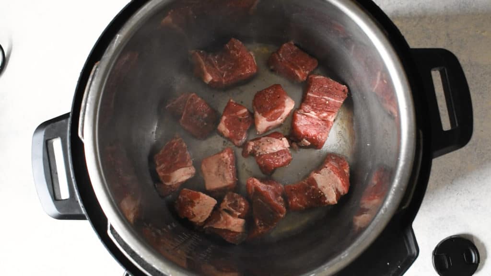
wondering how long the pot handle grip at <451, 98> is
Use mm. Around 79mm
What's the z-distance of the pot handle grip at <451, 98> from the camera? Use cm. Around 38.9cm
